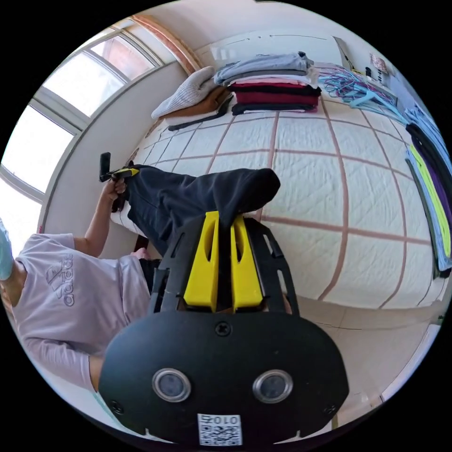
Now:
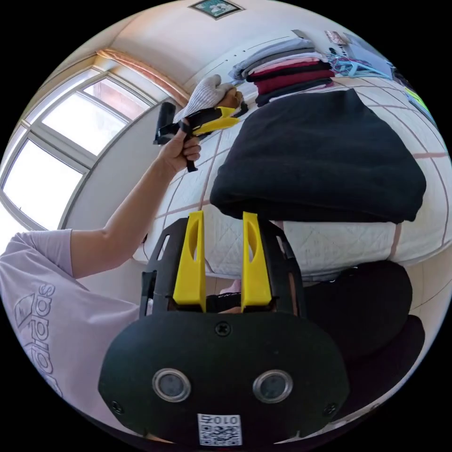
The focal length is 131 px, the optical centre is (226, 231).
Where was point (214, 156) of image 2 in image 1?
[179, 157]
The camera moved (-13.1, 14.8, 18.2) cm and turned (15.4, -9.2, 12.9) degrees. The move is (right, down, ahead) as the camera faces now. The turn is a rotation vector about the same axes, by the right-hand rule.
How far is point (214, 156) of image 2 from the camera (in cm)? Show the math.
Same point in image 1: (179, 157)
Lens distortion: too large to triangulate
Depth by eye ≈ 42.2 cm
